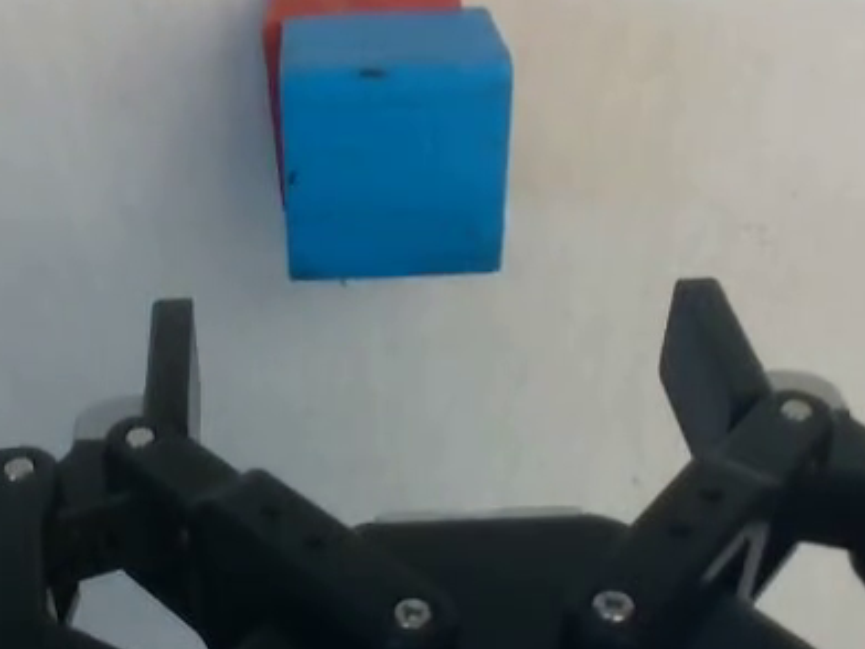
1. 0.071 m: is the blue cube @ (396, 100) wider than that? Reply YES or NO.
NO.
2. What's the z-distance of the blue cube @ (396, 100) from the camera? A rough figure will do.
Approximately 11 in.
